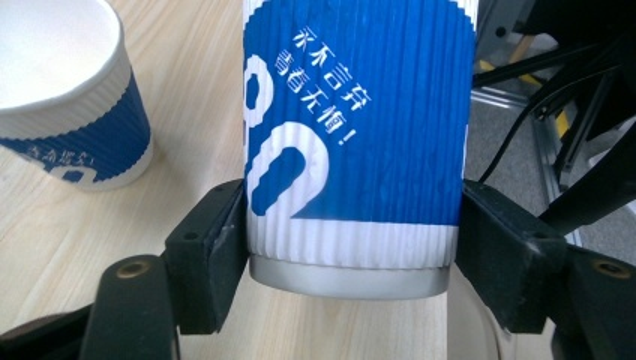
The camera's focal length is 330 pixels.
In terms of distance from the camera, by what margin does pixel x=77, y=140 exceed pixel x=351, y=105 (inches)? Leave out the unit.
3.1
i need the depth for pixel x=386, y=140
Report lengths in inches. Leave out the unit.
2.8
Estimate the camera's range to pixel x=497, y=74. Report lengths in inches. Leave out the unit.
45.6
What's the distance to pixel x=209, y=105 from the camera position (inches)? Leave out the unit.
9.5
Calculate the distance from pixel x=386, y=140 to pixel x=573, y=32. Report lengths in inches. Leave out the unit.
58.1
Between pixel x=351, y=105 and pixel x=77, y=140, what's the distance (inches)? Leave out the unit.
5.6
